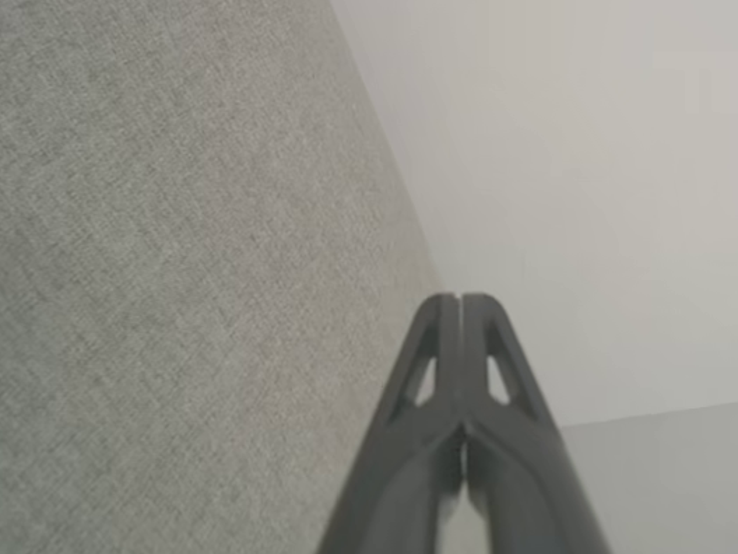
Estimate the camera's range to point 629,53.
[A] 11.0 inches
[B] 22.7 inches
[B] 22.7 inches
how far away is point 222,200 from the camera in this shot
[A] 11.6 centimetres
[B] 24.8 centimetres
[B] 24.8 centimetres
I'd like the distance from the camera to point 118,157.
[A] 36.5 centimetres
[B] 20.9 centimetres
[B] 20.9 centimetres
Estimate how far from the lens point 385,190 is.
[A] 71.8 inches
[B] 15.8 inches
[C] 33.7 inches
[B] 15.8 inches
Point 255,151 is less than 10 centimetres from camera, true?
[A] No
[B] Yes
[A] No
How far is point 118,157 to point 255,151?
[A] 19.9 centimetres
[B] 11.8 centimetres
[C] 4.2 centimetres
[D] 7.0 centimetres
[D] 7.0 centimetres
